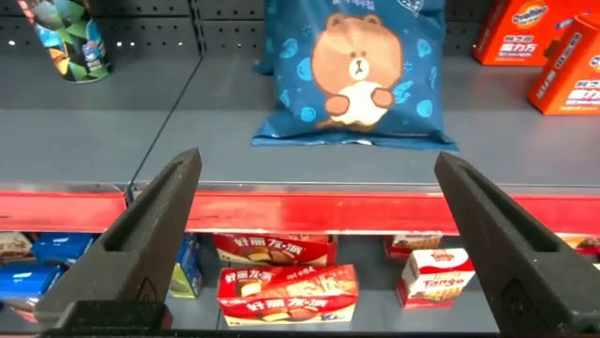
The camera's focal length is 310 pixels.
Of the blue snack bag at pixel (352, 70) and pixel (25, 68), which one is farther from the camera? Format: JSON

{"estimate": "pixel (25, 68)"}

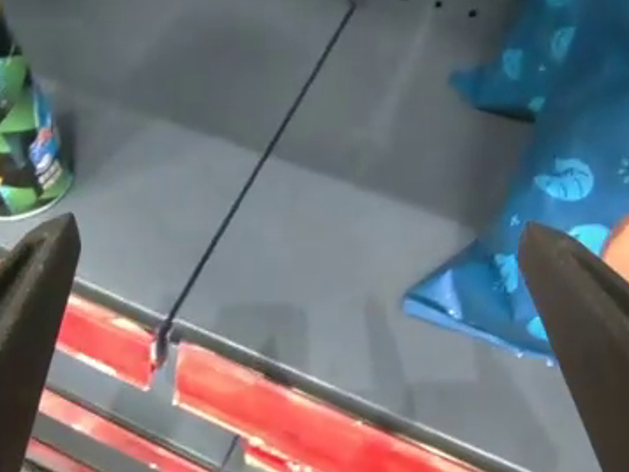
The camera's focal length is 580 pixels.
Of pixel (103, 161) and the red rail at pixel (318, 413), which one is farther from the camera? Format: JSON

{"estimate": "pixel (103, 161)"}

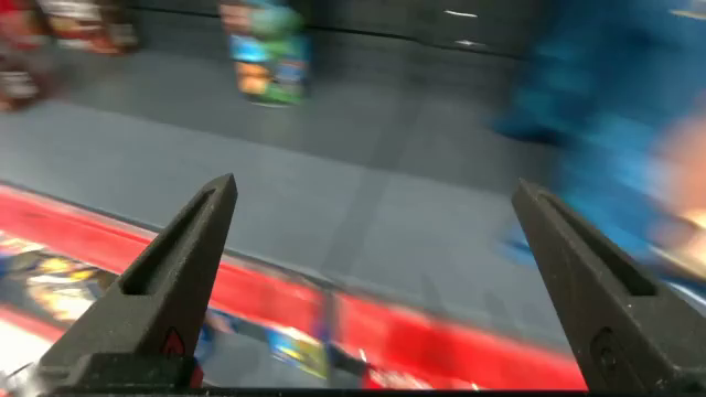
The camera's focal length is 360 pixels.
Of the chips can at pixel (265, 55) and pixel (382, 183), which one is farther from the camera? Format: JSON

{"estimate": "chips can at pixel (265, 55)"}

